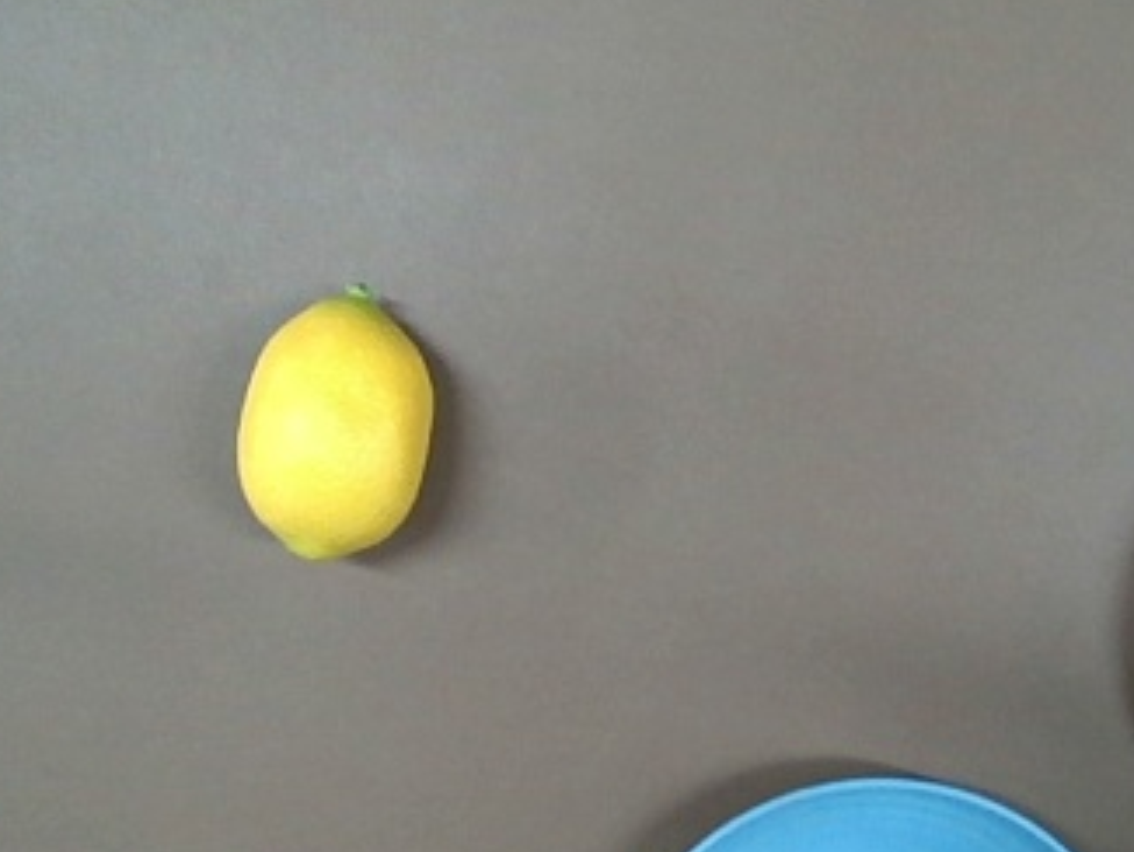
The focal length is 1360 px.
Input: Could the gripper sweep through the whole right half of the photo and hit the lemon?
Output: no
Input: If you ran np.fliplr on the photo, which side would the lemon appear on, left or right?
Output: right
